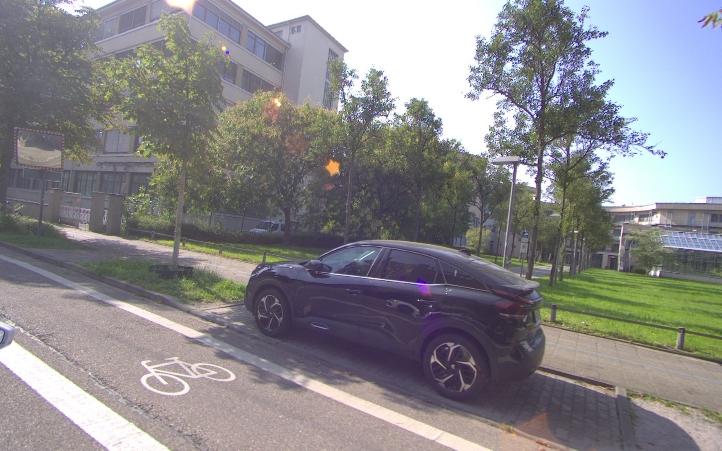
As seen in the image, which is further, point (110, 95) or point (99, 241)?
point (99, 241)

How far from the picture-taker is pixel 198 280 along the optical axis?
808 cm

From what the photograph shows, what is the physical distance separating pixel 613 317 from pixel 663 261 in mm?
44097

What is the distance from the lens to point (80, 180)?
1583 inches

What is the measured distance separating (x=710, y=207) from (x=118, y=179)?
104015mm

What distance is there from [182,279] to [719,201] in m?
107

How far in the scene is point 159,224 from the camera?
56.6 ft

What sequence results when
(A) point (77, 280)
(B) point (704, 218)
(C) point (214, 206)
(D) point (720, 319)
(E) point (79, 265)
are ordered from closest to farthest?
(A) point (77, 280), (E) point (79, 265), (D) point (720, 319), (C) point (214, 206), (B) point (704, 218)

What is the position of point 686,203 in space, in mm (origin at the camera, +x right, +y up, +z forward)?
(69221, 6644, 79288)

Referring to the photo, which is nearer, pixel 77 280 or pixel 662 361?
pixel 662 361

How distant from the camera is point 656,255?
1725 inches

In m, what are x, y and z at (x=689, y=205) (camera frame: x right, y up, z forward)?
(69.63, 6.28, 79.00)

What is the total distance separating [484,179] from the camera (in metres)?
27.3

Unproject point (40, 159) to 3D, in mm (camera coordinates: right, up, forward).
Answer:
(-10011, 2262, 11523)

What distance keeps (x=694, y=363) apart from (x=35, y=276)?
1202 cm

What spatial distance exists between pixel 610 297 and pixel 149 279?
15.9m

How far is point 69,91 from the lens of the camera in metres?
14.4

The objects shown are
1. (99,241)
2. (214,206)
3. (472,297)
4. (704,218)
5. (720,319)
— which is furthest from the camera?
(704,218)

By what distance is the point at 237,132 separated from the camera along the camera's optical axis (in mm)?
17345

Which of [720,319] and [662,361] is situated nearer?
[662,361]

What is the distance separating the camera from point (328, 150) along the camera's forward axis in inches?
590

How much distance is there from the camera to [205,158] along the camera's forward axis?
319 inches

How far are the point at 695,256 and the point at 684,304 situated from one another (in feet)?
135
